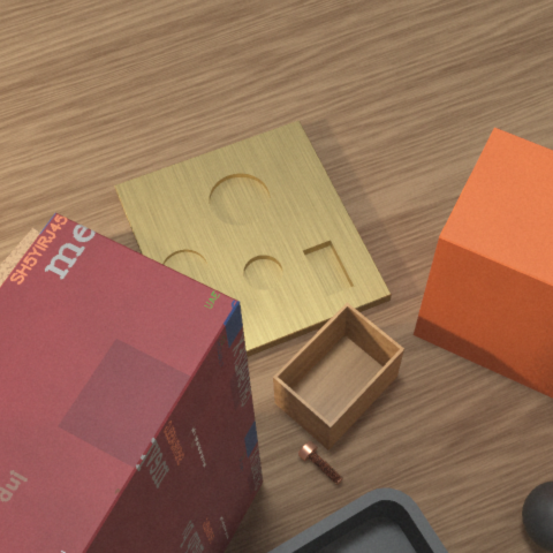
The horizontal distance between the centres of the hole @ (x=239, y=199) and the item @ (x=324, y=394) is 148 mm.
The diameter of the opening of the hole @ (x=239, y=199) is 41 mm.
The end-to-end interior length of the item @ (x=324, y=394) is 61 mm.
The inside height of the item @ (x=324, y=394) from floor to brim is 43 mm.
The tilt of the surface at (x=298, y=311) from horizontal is 0°.
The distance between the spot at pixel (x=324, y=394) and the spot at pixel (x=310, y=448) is 39 mm.
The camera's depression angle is 63°.
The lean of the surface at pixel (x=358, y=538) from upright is 90°.
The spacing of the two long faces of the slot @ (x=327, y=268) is 20 mm.
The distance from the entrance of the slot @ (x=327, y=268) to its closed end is 8 mm.
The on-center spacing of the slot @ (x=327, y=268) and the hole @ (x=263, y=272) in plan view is 42 mm.
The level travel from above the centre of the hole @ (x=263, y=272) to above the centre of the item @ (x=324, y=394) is 90 mm.
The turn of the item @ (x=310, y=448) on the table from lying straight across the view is 45°.
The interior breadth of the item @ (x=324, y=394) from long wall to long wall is 41 mm.
